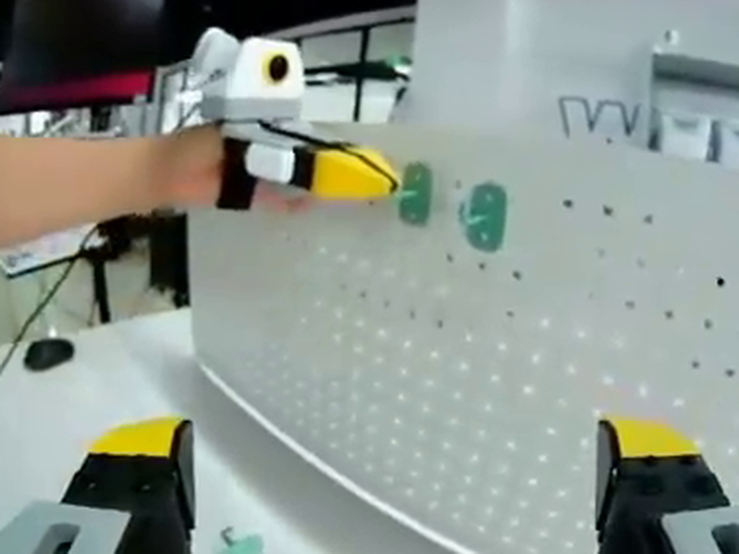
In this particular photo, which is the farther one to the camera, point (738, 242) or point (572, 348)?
point (572, 348)

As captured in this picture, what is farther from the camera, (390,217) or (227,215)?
(227,215)

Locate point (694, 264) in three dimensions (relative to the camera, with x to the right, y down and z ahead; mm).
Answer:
(180, -2, 181)

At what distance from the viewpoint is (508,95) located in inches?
93.72

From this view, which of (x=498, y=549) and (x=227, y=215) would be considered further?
(x=227, y=215)

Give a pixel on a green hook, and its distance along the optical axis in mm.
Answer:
(415, 193), 292 mm

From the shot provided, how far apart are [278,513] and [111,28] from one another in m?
0.893

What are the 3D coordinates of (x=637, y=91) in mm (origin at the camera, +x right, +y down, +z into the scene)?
(1636, -1100, 1969)

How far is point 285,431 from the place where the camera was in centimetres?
48.1

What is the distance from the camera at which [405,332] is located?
1.076 ft

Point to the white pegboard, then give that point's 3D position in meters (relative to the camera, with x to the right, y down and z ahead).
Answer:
(545,376), at (0.116, 0.069, 0.255)

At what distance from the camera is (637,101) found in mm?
1985

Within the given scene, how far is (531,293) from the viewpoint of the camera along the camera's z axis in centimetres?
25.3

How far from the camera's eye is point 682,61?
55.56 inches

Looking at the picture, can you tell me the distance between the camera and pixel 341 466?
1.388ft

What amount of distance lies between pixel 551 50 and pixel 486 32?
45.4 centimetres

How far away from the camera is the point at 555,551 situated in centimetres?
26.7

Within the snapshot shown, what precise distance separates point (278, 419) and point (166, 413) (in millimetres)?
160

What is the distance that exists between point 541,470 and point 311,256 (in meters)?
0.271
